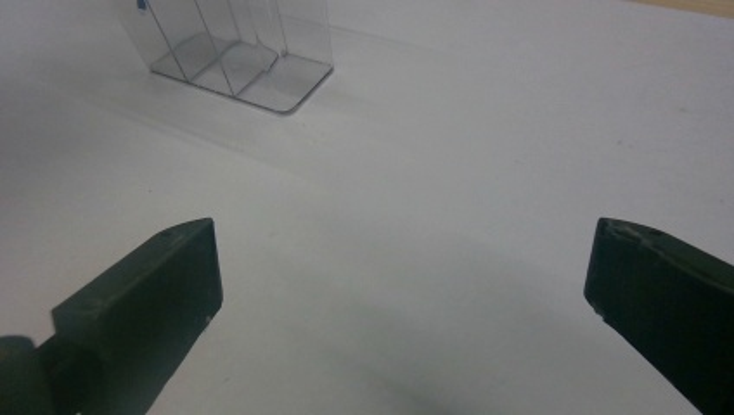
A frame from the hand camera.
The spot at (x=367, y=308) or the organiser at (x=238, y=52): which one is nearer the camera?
The spot at (x=367, y=308).
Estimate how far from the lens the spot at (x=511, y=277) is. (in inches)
About 6.4in.
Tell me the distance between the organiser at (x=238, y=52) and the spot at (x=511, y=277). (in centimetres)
About 18.2cm.
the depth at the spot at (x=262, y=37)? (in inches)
About 7.5in.
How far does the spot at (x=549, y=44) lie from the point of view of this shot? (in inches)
About 10.5in.
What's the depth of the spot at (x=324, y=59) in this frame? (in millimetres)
About 243mm.
